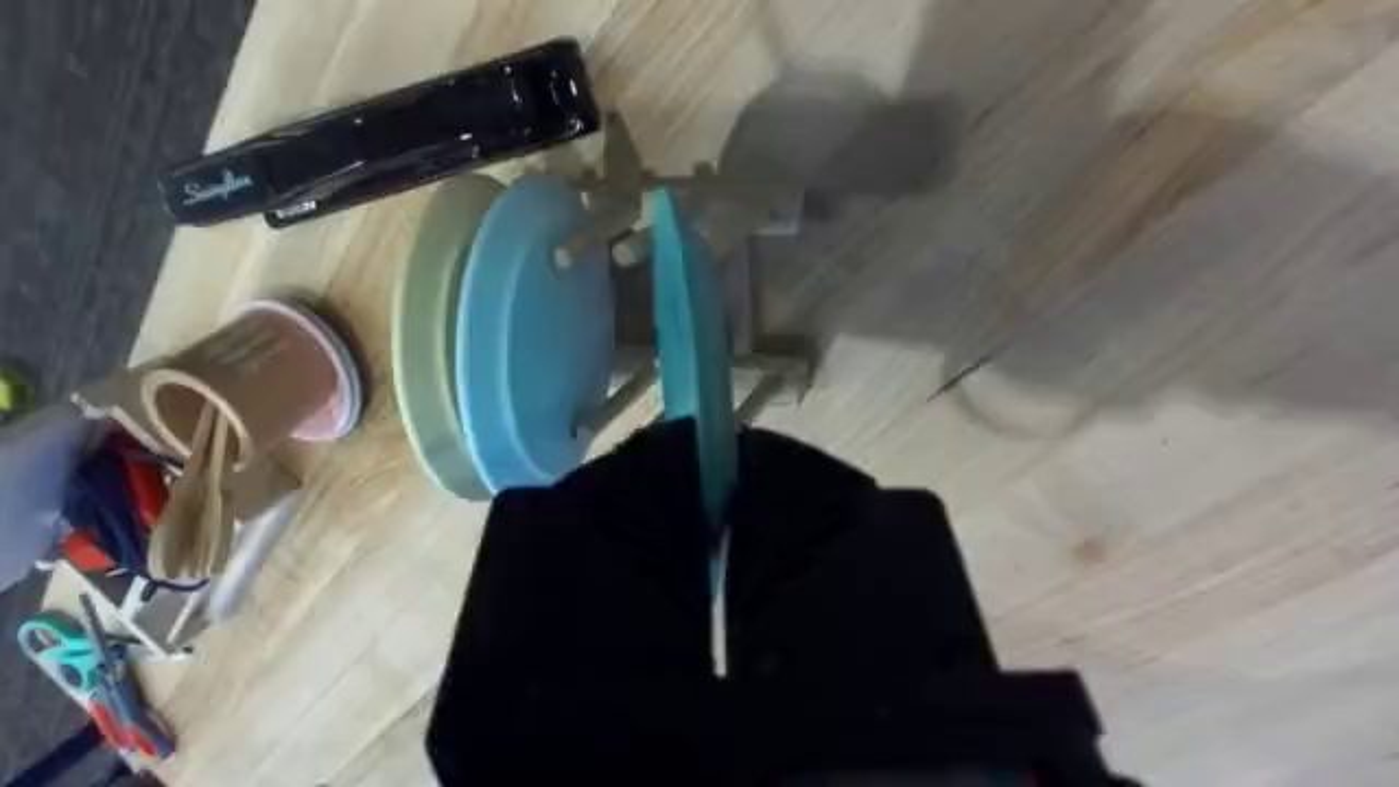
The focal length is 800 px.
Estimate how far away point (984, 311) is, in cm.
28.3
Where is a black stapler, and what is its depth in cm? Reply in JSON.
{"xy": [508, 108], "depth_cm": 28.8}
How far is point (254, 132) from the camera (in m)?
0.372
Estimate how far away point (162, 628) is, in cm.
53.7
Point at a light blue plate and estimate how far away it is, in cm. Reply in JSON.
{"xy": [536, 346], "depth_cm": 25.0}
